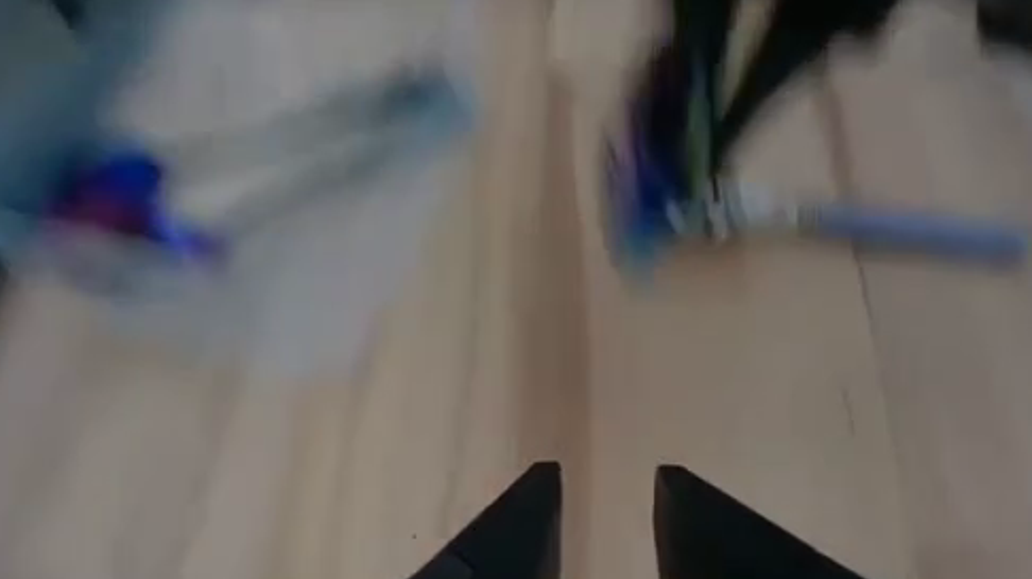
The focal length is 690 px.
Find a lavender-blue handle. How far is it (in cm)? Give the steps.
Pixel: (969, 240)
Edge pixels: (801, 216), (1024, 247)
Size in the image = sqrt((1024 - 801)^2 + (247 - 216)^2) = 225 px
Real size: about 9.3 cm
Distance = focal length * real size / size in the image = 690 * 9.3 / 225 = 28.5 cm
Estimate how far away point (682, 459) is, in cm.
25.3
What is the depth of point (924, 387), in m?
0.26
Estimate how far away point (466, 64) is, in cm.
37.8
